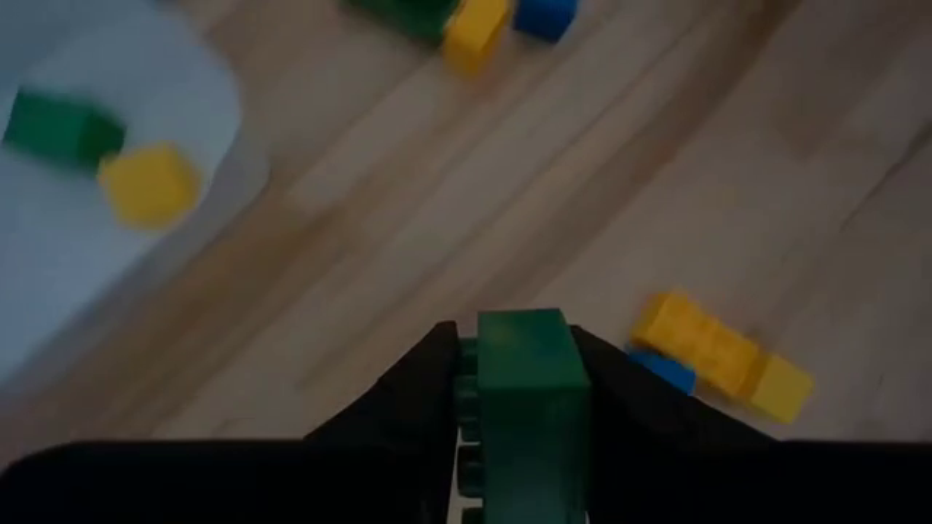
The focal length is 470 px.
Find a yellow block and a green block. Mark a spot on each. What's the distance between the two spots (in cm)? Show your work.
Yellow block: at (150, 181), depth ≈ 21.3 cm
Green block: at (63, 131), depth ≈ 20.8 cm
Gap across the image ≈ 4.1 cm
Depth gap = 21.3 - 20.8 = 0.5 cm
Distance = √(gap across the image² + depth gap²) = √(4.1² + 0.5²) = 4.1 cm
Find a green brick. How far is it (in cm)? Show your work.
Position in the image: (532, 371)
Edges: (479, 417), (589, 417)
Size in the image = 589 - 479 = 110 px
Physical size ≈ 1.8 cm
Depth = focal length × physical size / size in the image = 470 × 1.8 / 110 = 7.7 cm
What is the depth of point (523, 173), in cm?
27.4
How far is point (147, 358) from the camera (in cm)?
24.2
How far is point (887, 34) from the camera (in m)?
0.31
